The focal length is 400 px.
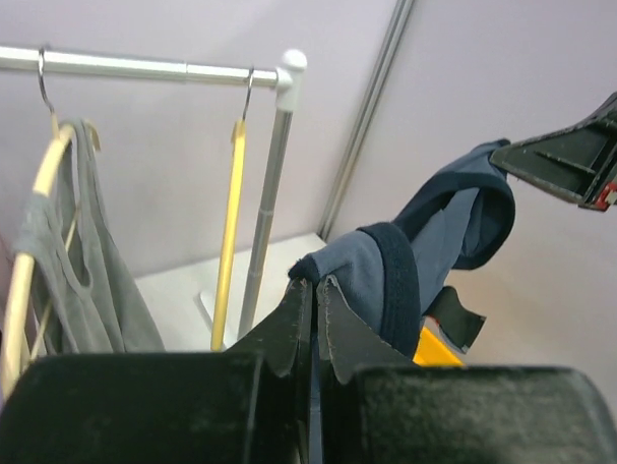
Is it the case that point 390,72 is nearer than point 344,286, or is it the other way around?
point 344,286

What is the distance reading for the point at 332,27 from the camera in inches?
32.54

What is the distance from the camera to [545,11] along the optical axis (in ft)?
2.297

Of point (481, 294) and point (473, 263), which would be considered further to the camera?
point (481, 294)

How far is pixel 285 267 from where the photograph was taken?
1.059 meters

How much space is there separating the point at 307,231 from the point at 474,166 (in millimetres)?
898

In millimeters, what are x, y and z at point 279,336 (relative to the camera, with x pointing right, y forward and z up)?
(-7, 89, -23)

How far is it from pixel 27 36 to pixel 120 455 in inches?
26.54

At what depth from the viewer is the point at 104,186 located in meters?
0.722

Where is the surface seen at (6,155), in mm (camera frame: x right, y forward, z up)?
(-453, 595, 115)

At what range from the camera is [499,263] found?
2.776ft

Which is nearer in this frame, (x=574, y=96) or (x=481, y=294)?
(x=574, y=96)

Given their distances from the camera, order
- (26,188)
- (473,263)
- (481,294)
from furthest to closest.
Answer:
1. (481,294)
2. (26,188)
3. (473,263)

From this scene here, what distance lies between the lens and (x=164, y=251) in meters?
0.902

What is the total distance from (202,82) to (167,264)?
623mm

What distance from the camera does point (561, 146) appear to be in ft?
1.057

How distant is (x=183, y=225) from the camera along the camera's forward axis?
2.933ft

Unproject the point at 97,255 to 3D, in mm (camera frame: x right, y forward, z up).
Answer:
(-250, 470, -28)

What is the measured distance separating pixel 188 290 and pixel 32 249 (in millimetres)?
638

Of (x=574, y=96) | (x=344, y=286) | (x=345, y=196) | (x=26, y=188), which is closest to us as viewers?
(x=344, y=286)

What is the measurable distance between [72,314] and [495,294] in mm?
807

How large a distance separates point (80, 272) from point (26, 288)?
180 millimetres

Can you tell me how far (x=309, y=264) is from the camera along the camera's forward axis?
0.143 metres
